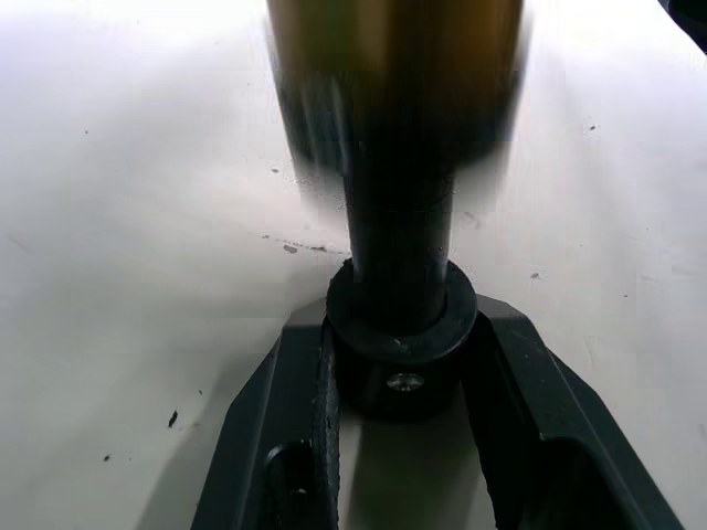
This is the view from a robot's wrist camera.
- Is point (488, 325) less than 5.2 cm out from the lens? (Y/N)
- N
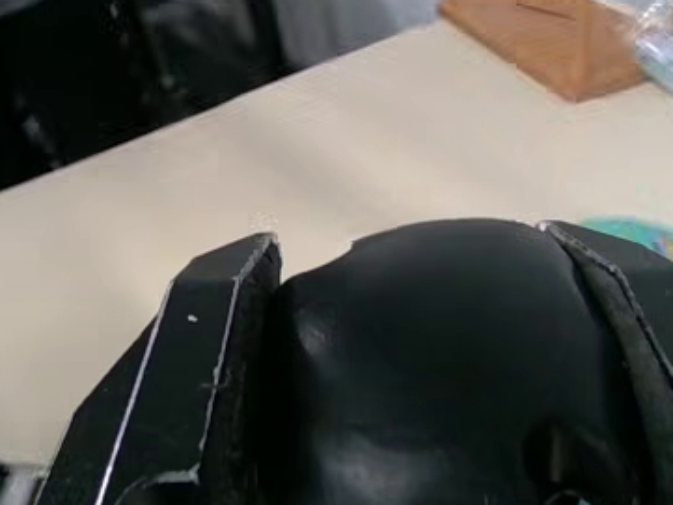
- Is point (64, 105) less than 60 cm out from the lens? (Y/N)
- N
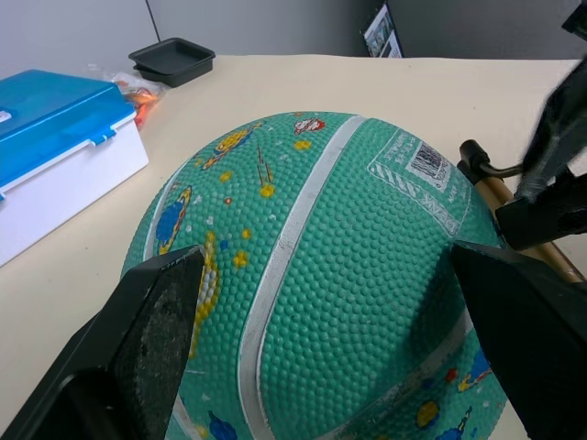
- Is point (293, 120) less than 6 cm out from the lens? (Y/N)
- N
